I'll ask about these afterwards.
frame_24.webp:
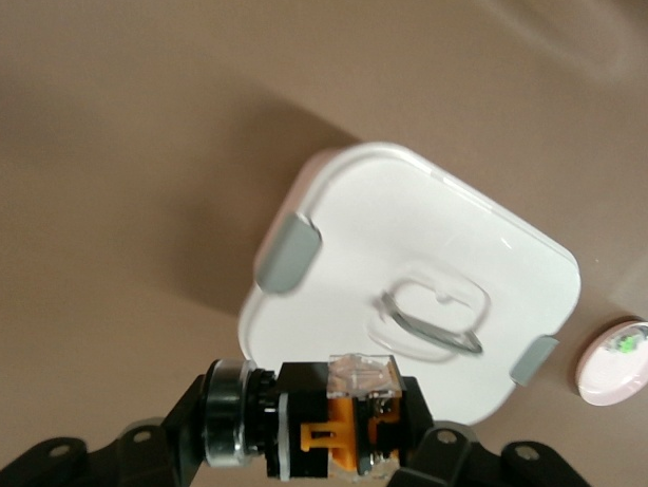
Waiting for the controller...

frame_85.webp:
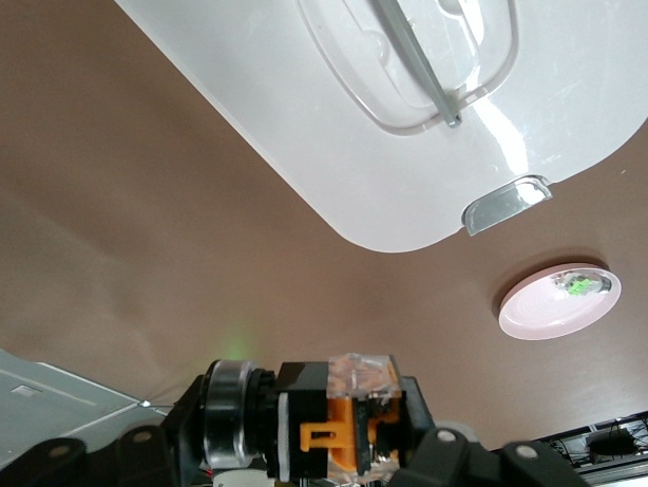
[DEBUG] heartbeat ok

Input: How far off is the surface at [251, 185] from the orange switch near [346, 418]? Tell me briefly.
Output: Straight line: 37.4 cm.
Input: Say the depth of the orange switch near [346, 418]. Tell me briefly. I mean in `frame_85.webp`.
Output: 12.4 cm.
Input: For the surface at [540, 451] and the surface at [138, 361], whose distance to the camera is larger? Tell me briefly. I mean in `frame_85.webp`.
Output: The surface at [138, 361], I'd say.
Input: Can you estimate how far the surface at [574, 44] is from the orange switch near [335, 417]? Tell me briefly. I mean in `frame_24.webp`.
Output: Looks like 54.7 cm.
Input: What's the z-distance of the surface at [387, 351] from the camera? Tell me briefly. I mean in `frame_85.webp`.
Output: Roughly 73.5 cm.
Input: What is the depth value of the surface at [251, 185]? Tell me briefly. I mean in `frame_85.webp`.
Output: Roughly 46.7 cm.
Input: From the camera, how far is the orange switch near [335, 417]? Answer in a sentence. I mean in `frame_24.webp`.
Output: It's about 12.8 cm away.
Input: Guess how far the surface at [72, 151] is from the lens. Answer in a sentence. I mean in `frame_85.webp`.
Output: I'd say 42.9 cm.
